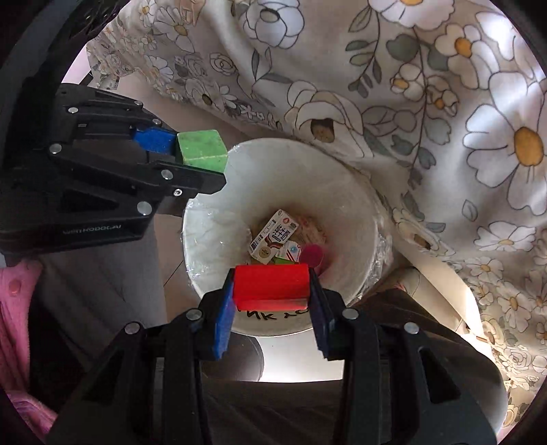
Note to self: check how much farther the milk carton at 274,236 is from the camera than the green cube at 201,150. Give it in inches.

13.2 in

Which sits further from the lens, the red block at 270,282 or pixel 232,217?

Pixel 232,217

Determine whether pixel 215,344 or pixel 432,163 is closer to the camera.

Pixel 215,344

I'd like the distance from the camera to pixel 137,113. Give it in inches.

4.2 in

Estimate the camera's range to pixel 289,90. Give it in inches.

5.6 in

What's the depth to pixel 425,360? Give it in inches.

1.9 in

Under 2 in from the camera, pixel 329,337?

No

